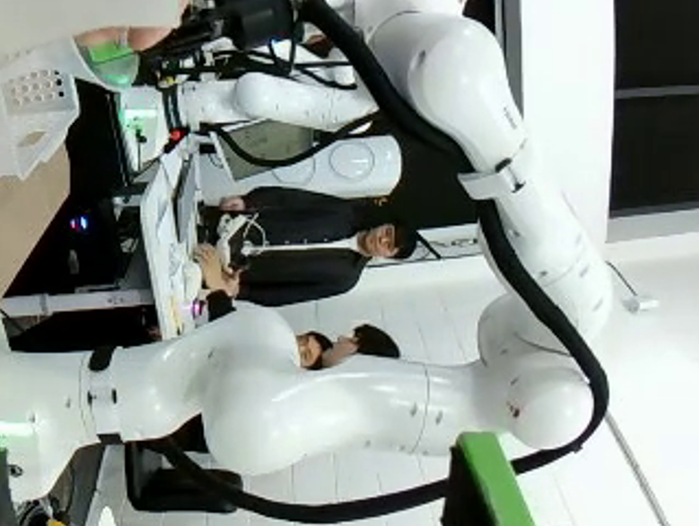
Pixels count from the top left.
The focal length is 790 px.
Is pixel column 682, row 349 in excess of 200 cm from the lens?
yes

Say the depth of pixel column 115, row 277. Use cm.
Roughly 262.7 cm.

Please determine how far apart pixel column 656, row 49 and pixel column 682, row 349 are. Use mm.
Roughly 1804 mm in a straight line.

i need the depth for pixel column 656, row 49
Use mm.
It's 4380 mm away.

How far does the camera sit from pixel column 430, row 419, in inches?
32.4 in.

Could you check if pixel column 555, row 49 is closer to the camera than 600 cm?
yes

